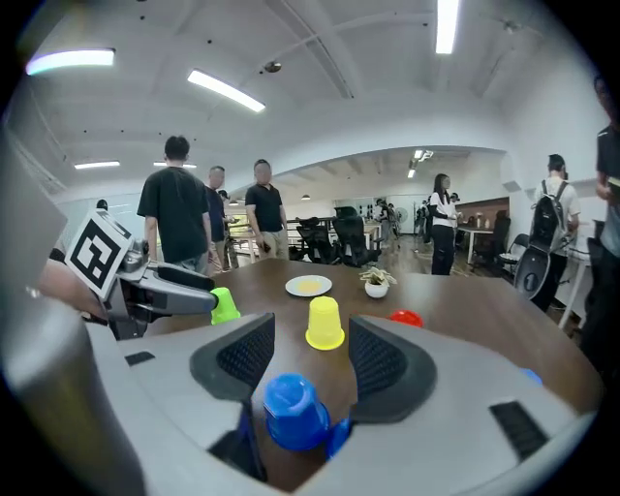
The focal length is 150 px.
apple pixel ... Not found
